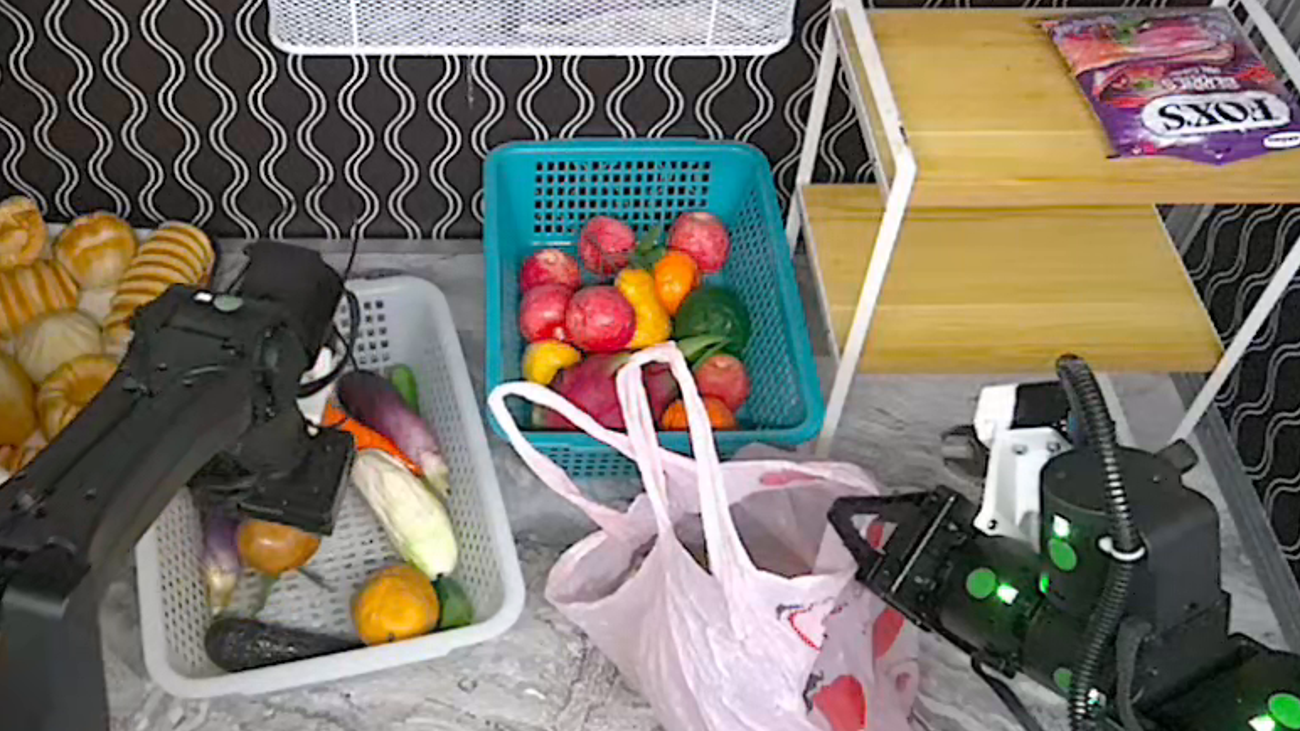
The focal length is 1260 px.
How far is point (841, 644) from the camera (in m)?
0.78
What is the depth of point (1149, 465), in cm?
55.0
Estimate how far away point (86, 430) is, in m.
0.58
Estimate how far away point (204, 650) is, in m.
0.92
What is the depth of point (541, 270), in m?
1.15
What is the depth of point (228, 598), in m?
0.97
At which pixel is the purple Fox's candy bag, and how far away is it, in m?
(1193, 81), 0.822 m
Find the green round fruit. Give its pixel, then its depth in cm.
(709, 317), 109.5 cm
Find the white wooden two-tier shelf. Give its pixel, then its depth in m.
(987, 189), 0.805 m
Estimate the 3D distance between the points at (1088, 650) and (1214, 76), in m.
0.47
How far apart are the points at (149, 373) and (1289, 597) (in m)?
0.96
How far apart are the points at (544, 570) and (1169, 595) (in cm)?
44.0
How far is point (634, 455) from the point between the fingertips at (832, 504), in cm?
12.3
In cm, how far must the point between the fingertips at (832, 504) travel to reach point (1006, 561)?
12.9
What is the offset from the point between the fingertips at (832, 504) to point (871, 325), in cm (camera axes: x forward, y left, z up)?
15.6, -7.0, 11.2
